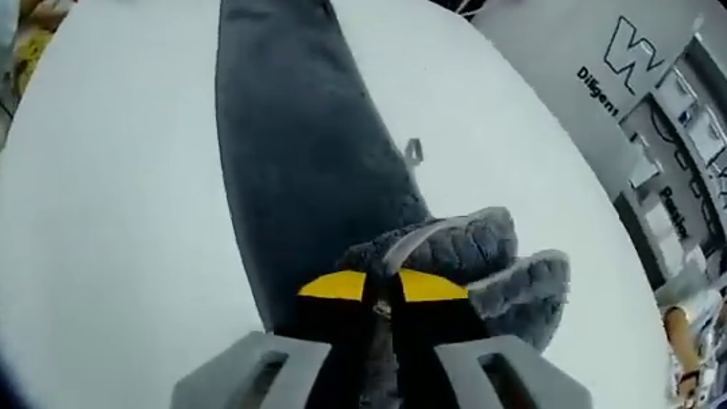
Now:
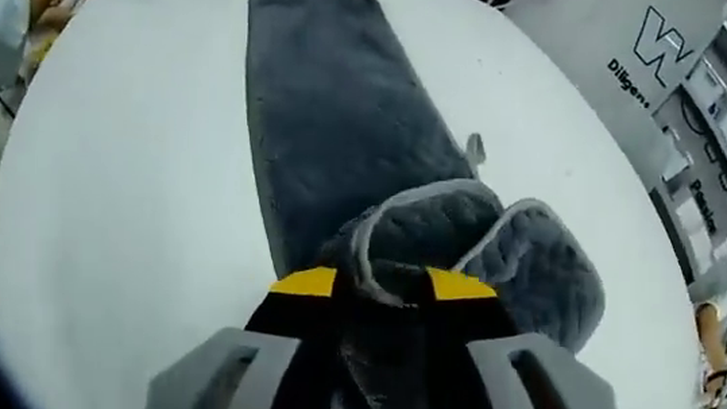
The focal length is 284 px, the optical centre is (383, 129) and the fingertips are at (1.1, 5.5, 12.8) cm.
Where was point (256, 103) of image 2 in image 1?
[224, 113]
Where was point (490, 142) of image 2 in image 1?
[430, 146]
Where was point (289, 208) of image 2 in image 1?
[255, 215]
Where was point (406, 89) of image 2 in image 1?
[356, 99]
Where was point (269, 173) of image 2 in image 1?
[236, 181]
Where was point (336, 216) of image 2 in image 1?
[295, 221]
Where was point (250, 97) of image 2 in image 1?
[218, 108]
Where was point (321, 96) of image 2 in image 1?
[281, 106]
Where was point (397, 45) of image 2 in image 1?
[349, 58]
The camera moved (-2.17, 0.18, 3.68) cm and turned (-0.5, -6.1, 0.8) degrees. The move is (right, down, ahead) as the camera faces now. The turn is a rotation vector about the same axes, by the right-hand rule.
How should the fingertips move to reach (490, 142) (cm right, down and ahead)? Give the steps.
In image 1: (430, 146)
Lens distortion: too large to triangulate
Depth by eye: about 30.0 cm
Right of the camera: about 11.9 cm
Down from the camera: about 1.4 cm
Offset = (right, down, depth) - fingertips = (11.9, 1.4, 30.0) - (1.1, 5.5, 12.8) = (10.8, -4.1, 17.2) cm
Between the fingers? no
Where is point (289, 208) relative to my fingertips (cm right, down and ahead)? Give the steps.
In image 1: (255, 215)
Lens distortion: too large to triangulate
Depth by eye: about 15.1 cm
Right of the camera: about -5.3 cm
Down from the camera: about 4.5 cm
Offset = (right, down, depth) - fingertips = (-5.3, 4.5, 15.1) - (1.1, 5.5, 12.8) = (-6.4, -1.0, 2.3) cm
Between the fingers? no
